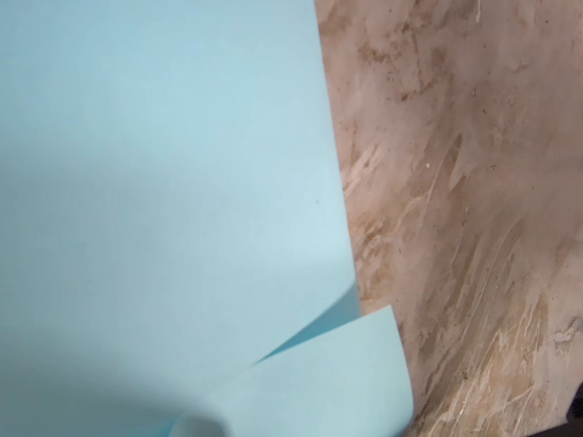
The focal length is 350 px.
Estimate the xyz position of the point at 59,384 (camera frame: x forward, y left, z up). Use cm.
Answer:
(5.9, 4.5, -3.0)

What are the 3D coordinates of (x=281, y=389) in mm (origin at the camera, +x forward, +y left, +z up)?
(100, 3, -47)

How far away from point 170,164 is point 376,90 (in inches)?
2.93

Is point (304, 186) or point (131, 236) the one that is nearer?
point (131, 236)

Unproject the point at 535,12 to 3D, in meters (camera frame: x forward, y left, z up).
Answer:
(0.202, -0.109, 0.087)

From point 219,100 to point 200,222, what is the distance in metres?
0.026

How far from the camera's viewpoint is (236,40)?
0.278 ft

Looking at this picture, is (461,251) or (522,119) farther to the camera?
(522,119)

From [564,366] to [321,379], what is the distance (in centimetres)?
33.1

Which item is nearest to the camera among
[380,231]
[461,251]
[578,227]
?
[380,231]

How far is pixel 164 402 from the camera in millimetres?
75

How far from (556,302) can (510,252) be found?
0.376ft

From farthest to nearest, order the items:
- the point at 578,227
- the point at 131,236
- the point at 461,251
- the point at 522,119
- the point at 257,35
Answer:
the point at 578,227, the point at 522,119, the point at 461,251, the point at 257,35, the point at 131,236

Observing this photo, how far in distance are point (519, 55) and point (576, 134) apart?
0.112 meters

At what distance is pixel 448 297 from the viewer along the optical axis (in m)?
0.172

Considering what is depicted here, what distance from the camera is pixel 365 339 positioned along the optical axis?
0.129 meters

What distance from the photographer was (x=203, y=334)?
81mm

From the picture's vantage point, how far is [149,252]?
0.071m

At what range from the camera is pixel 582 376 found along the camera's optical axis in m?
0.406

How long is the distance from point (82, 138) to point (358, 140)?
3.19 inches

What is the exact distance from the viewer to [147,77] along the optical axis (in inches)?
2.76

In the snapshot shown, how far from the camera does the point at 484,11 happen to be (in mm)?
167

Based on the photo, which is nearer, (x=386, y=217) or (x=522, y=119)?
(x=386, y=217)
